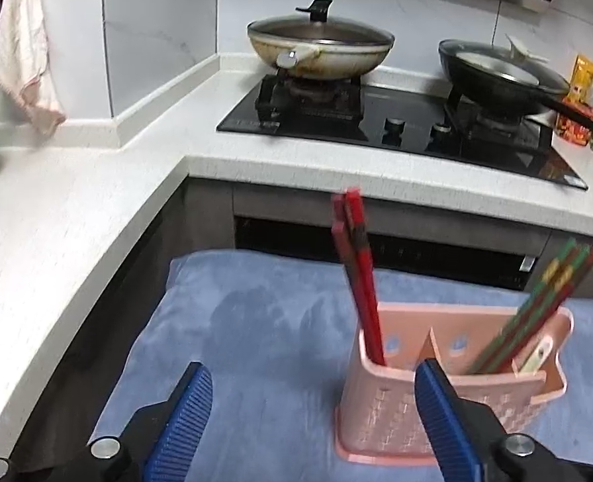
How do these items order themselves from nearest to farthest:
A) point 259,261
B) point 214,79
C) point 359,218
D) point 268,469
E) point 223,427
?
point 359,218 → point 268,469 → point 223,427 → point 259,261 → point 214,79

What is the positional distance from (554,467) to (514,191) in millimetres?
685

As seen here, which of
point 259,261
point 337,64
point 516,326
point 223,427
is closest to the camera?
point 516,326

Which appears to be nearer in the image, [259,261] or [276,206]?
[259,261]

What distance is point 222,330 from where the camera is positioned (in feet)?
1.45

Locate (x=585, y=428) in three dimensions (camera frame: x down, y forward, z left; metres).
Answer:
(0.207, 0.335, -0.323)

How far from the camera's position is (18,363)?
309 mm

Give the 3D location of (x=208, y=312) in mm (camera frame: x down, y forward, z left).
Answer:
(82, 459, 102)

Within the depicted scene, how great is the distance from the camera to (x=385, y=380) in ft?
0.80

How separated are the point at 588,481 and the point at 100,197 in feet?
1.99

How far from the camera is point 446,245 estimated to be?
0.71 metres

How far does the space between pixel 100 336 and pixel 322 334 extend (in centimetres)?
28.1

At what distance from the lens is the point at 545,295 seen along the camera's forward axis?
26.4cm

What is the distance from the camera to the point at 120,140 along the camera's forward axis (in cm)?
66.5

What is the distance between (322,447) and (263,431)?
0.188 ft

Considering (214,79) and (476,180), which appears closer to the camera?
(476,180)

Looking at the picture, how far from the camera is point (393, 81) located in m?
1.06

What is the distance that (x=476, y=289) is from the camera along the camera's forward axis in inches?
20.18

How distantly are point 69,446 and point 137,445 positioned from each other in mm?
445

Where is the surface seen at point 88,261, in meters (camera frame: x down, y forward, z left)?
(0.021, 0.432, 0.243)

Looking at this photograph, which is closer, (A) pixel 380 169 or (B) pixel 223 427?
(B) pixel 223 427

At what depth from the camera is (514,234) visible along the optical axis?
671mm

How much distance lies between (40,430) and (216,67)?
3.410ft
